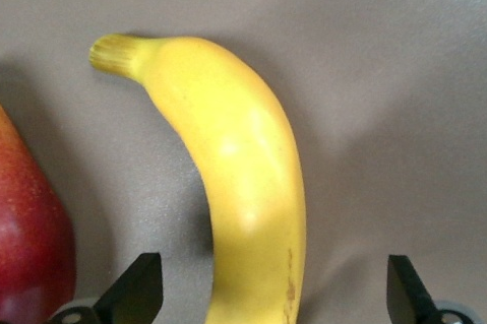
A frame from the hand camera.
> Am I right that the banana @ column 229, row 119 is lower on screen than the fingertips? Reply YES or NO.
NO
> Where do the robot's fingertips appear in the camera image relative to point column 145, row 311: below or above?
above
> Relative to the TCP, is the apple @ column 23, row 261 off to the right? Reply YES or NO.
NO
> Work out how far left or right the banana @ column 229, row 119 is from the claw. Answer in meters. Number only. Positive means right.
-0.014
